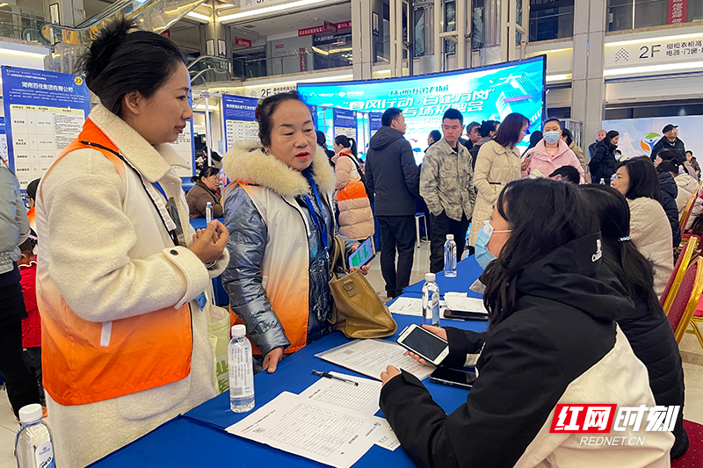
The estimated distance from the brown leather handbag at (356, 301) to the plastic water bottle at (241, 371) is fifty centimetres.
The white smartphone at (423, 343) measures seven centimetres across.
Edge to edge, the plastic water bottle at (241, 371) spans five centimetres.
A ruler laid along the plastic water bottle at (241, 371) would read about twenty centimetres.
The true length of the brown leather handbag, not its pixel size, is thirty centimetres.
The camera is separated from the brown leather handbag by one hundred ninety centimetres.
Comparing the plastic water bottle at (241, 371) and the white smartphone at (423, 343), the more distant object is the white smartphone.
